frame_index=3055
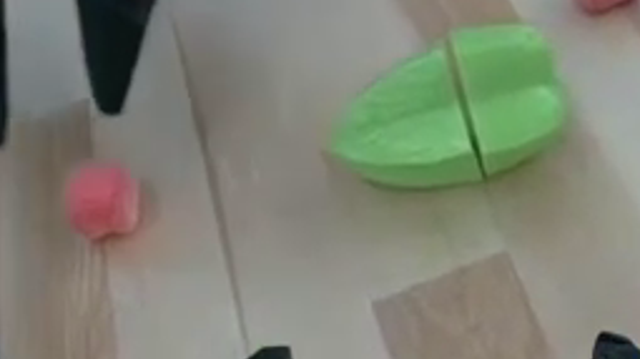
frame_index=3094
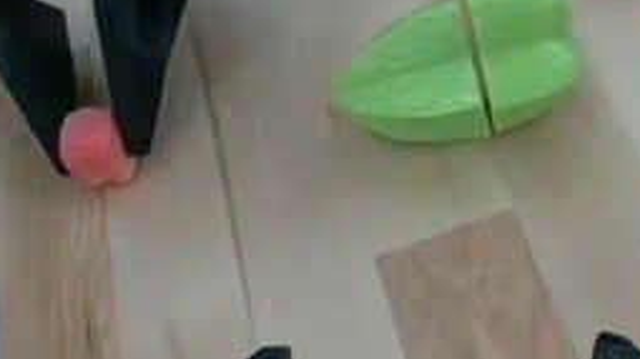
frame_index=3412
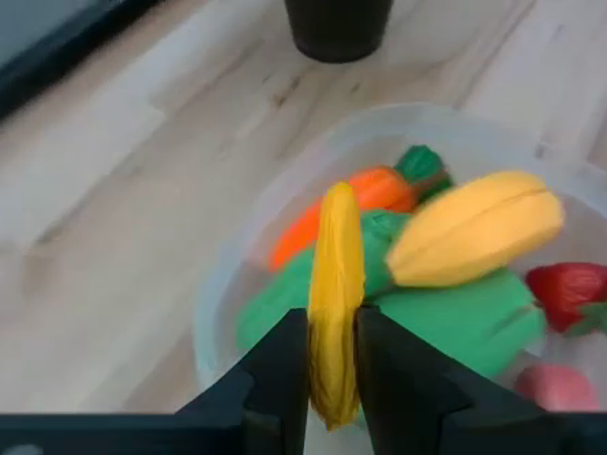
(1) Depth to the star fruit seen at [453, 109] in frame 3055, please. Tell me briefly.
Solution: The camera is 25.1 cm from the star fruit seen at [453, 109] in frame 3055.
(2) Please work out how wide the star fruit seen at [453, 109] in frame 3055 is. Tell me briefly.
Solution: That'd be about 4.4 cm.
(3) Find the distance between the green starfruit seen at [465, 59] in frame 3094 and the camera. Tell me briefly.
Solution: About 24.5 cm.
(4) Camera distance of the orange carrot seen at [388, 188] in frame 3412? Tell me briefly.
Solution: Roughly 19.0 cm from the viewpoint.
